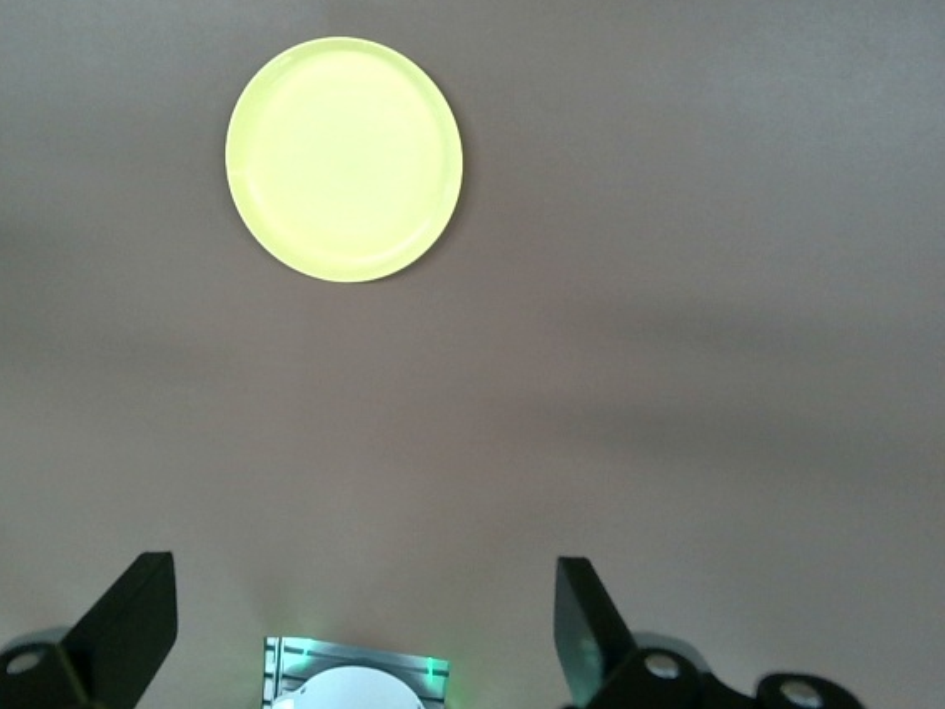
Relative to where the gripper currently aims, the yellow plate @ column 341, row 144 lies 4.4 cm left and 17.1 cm up.
Moving straight along its axis, the tool tip reaches the level of the yellow plate after 36.6 cm.
